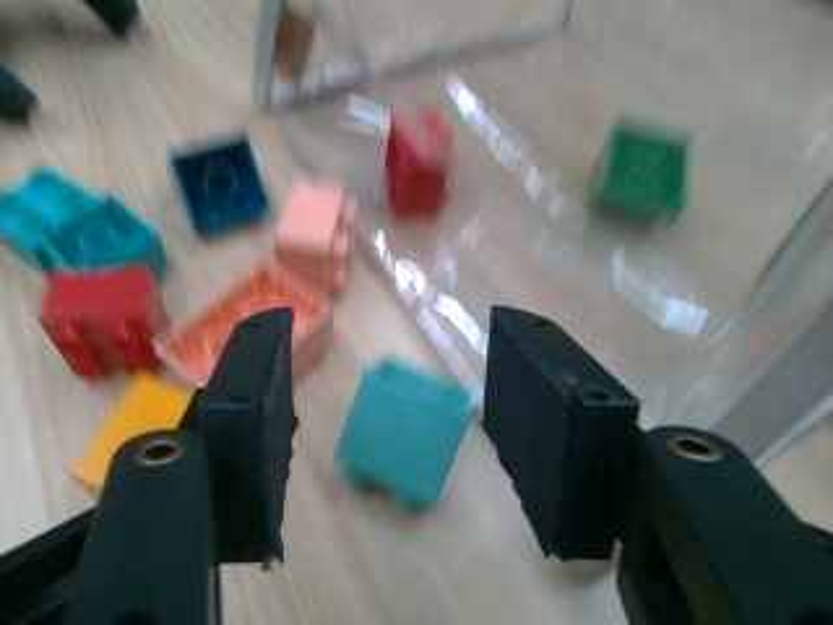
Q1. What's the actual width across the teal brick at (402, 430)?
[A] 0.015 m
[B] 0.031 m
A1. [B]

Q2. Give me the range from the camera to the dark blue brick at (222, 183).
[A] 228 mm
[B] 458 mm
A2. [A]

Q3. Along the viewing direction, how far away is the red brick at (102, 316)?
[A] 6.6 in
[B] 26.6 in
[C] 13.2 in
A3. [A]

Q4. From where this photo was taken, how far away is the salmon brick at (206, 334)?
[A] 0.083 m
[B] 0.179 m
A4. [B]

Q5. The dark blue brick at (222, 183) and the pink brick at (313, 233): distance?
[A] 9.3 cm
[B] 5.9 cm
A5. [B]

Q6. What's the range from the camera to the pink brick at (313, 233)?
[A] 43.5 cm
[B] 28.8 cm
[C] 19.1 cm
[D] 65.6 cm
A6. [C]

